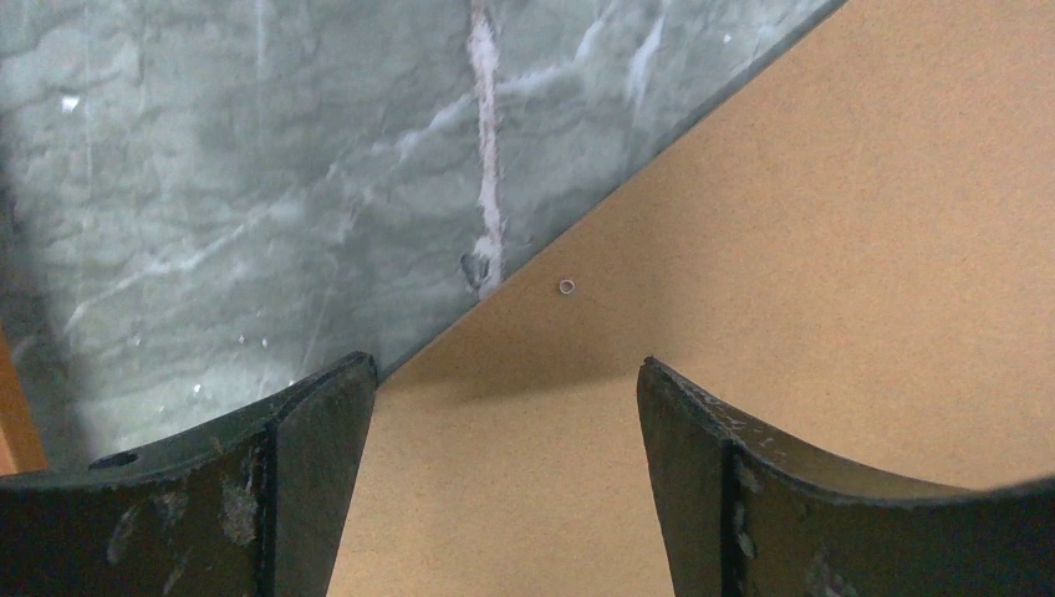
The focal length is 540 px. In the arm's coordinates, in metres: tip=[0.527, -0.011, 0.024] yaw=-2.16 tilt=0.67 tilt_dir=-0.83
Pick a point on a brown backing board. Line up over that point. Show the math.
Brown backing board: at (815, 260)
Spot straight below the gripper: (500, 355)
Offset right in the image ~ 0.098 m
Offset up in the image ~ 0.026 m
Image right, in the arm's axes = (cos(yaw), sin(yaw)) = (cos(-2.16), sin(-2.16)) = (-0.556, -0.831)
Image up, in the arm's axes = (-sin(yaw), cos(yaw)) = (0.831, -0.556)
Move = offset right * image right + offset up * image up = 0.098 * (-0.556, -0.831) + 0.026 * (0.831, -0.556) = (-0.033, -0.096) m
Goal = tip + move = (0.527, -0.011) + (-0.033, -0.096) = (0.494, -0.107) m
Distance to move = sqrt((-0.033)**2 + (-0.096)**2) = 0.102 m
Already lined up (within 0.02 m)? 0.102 >= 0.02, so no
